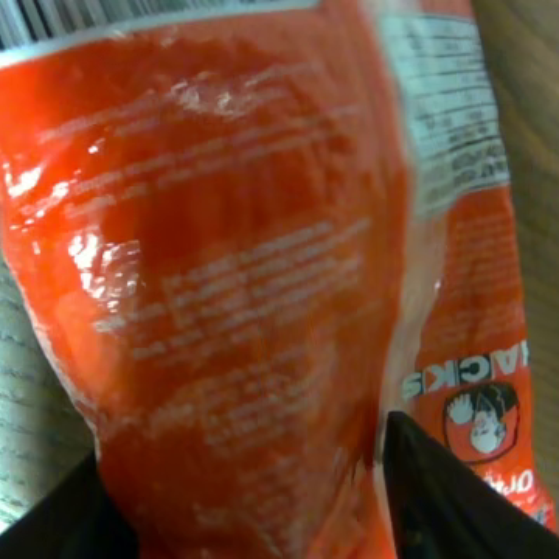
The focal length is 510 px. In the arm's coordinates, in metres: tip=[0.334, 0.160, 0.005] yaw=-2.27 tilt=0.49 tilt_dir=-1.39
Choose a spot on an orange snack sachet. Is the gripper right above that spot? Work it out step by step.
Orange snack sachet: pixel (235, 149)
Going straight down, the gripper lands at: (252, 462)
Error right in the image ≈ -0.010 m
Error up in the image ≈ 0.053 m
Image right, in the arm's axes = (cos(yaw), sin(yaw)) = (cos(-2.27), sin(-2.27)) = (-0.644, -0.765)
Image up, in the arm's axes = (-sin(yaw), cos(yaw)) = (0.765, -0.644)
Move = error right × image right + error up × image up = -0.010 × (-0.644, -0.765) + 0.053 × (0.765, -0.644) = (0.047, -0.026) m
Goal = tip + move = (0.334, 0.160) + (0.047, -0.026) = (0.381, 0.134) m
Distance to move = √(0.047² + (-0.026)²) = 0.054 m
Lined up (within 0.02 m)? 0.054 ≥ 0.02, so no
